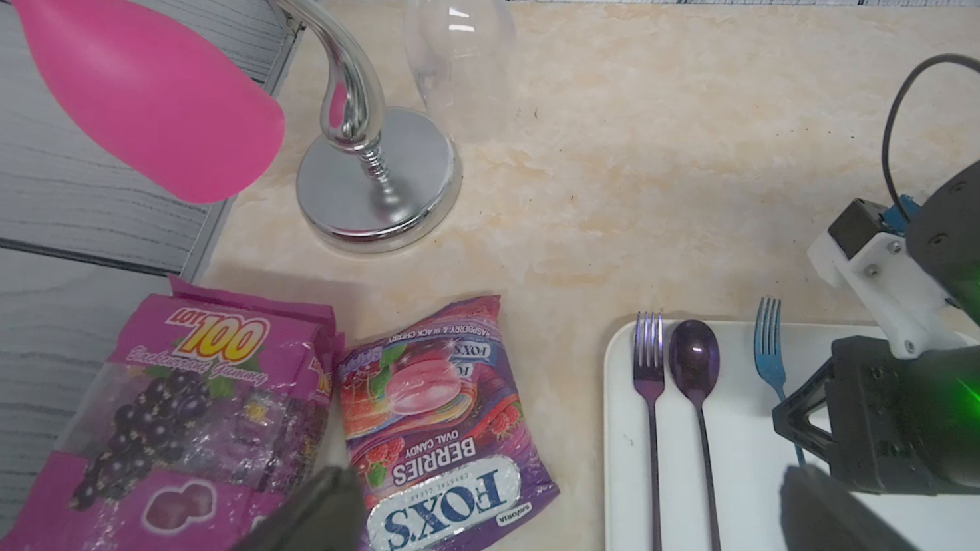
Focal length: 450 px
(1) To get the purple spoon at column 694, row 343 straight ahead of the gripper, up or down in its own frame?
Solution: down
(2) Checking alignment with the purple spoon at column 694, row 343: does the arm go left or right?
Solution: right
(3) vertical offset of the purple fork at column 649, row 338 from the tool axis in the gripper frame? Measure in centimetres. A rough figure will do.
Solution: down: 14 centimetres
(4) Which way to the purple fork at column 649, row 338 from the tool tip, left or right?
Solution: right
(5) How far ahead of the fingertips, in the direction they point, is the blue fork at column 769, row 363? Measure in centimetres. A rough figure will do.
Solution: 19 centimetres
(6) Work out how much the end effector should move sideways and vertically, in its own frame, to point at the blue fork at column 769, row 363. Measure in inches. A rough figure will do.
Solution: right: 6 inches; down: 6 inches
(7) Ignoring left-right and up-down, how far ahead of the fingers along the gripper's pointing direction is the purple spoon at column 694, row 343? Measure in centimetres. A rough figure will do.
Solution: 20 centimetres
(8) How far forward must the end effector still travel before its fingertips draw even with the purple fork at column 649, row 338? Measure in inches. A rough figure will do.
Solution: 8 inches
